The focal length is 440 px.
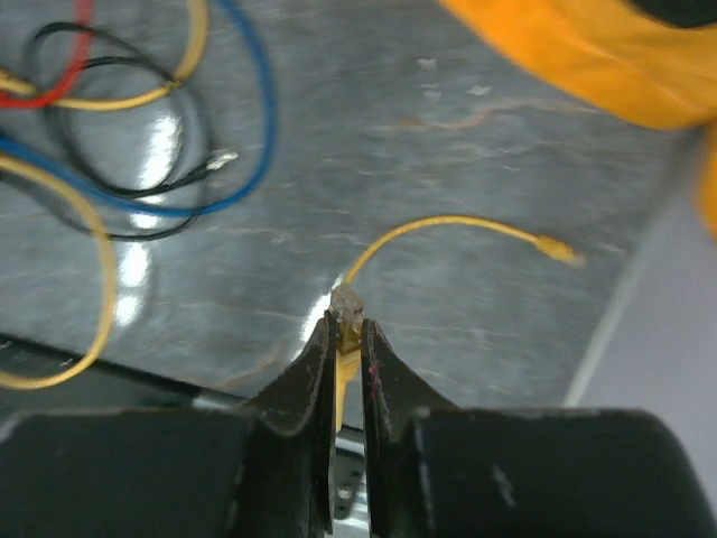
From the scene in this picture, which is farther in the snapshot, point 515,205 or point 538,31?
point 515,205

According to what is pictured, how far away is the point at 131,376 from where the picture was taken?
393mm

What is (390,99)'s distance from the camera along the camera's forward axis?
35.3cm

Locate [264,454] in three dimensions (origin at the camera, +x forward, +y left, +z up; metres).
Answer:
(0.038, 0.008, -0.016)

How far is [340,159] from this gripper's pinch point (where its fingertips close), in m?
0.240

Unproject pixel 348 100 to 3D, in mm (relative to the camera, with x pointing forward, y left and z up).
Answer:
(352, 6, 137)

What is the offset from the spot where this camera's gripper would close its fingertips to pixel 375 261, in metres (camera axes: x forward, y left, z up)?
(0.232, -0.019, 0.028)

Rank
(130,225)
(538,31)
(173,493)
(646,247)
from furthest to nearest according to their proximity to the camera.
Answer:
(646,247) > (130,225) > (538,31) > (173,493)

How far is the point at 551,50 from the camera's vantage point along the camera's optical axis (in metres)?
0.335

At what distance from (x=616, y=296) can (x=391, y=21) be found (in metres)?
0.310

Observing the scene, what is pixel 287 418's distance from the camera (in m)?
0.072

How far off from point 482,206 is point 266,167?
0.185 meters

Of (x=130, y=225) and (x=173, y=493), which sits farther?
(x=130, y=225)

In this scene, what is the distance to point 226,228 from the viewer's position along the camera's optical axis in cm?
36.9

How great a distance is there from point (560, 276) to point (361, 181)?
0.650 feet

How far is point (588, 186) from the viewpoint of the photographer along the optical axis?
37.6cm

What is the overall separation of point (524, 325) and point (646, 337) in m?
0.107

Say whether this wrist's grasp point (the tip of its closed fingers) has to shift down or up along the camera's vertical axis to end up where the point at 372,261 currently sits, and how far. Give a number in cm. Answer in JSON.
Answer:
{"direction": "up", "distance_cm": 2.8}

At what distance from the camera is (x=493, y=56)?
350 mm

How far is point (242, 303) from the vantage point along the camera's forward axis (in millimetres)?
383

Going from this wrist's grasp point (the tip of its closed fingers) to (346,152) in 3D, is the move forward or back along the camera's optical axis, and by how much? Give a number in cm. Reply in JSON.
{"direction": "forward", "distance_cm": 21.2}

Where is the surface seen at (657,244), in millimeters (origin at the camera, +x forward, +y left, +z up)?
(391, -271, 23)

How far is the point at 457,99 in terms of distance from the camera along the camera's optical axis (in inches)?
14.01

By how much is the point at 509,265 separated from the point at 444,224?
0.229 ft

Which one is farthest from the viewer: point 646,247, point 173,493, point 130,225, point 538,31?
point 646,247

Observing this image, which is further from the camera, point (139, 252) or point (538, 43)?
point (139, 252)

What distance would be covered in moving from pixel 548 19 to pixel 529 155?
100 millimetres
